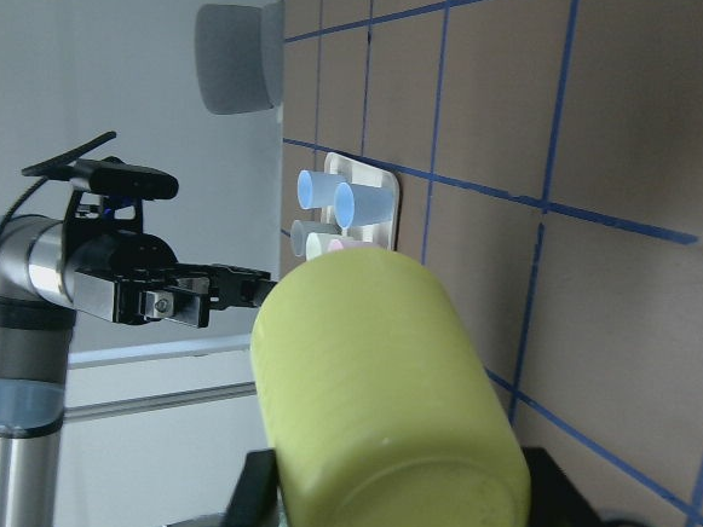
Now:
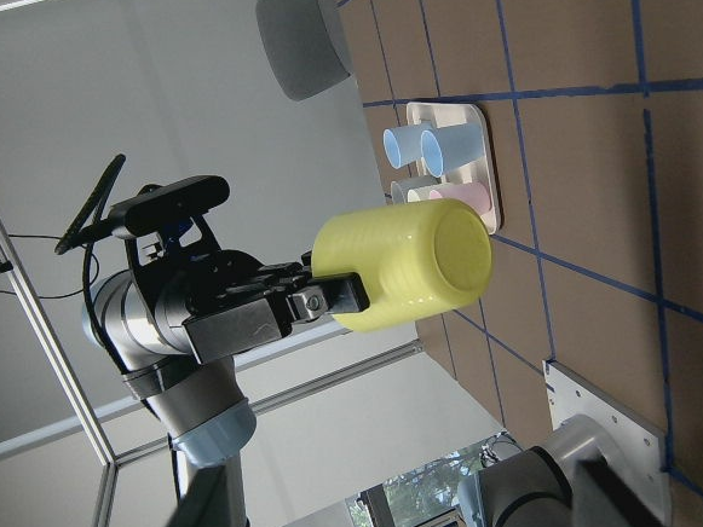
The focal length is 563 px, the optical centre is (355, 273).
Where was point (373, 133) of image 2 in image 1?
[285, 168]
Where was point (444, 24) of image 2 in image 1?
[384, 94]
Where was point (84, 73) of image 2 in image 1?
out of view
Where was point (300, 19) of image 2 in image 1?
[239, 39]
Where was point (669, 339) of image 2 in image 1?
[514, 426]
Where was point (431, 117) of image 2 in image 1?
[348, 172]
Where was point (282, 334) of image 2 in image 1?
moved
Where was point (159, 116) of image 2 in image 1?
[62, 82]
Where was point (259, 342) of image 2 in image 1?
moved
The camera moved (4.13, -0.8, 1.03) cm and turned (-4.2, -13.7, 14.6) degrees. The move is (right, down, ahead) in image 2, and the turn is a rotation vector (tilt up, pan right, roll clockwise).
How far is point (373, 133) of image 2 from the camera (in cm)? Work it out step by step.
Match in image 1: (285, 168)
Lens distortion: small
Corrected for the turn = (285, 168) rotated by (4.2, 13.7, -14.6) degrees = (389, 130)
Shift in x = 389 - 373 = 16 px
Pixels from centre = 389 - 355 = 34 px
Depth = (focal length * move right - pixels from centre * move ahead) / shift = (563 * 4.13 - 34 * 1.03) / 16 = (2325.19 - 35.02) / 16 = 2290.17 / 16 = 143.1 cm
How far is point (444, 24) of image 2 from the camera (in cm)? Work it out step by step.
Match in image 1: (384, 94)
Lens distortion: small
Corrected for the turn = (384, 94) rotated by (4.2, 13.7, -14.6) degrees = (469, 22)
Shift in x = 469 - 444 = 25 px
Pixels from centre = 469 - 355 = 114 px
Depth = (focal length * move right - pixels from centre * move ahead) / shift = (563 * 4.13 - 114 * 1.03) / 25 = (2325.19 - 117.42) / 25 = 2207.77 / 25 = 88.3 cm
